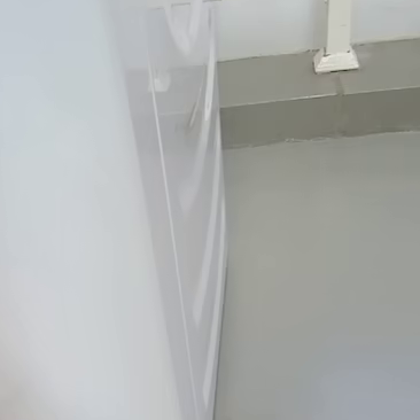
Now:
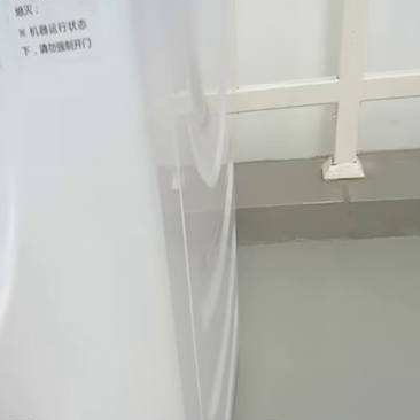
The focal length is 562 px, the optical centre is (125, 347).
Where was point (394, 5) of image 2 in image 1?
out of view
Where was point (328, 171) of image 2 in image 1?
[320, 63]
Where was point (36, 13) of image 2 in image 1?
out of view
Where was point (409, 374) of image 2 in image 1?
[406, 275]
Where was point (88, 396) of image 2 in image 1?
[54, 289]
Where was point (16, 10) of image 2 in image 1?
out of view
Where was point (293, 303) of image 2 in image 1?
[284, 208]
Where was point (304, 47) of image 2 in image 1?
out of view
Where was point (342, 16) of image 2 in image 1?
out of view
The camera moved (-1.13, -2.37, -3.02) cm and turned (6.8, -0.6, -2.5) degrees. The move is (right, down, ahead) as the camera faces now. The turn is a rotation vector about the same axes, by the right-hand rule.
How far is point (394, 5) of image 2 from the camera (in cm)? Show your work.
In image 1: out of view, so can't triangulate
Depth by eye ≈ 75.4 cm
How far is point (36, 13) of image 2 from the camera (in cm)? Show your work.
In image 1: out of view, so can't triangulate
Depth by eye ≈ 19.6 cm
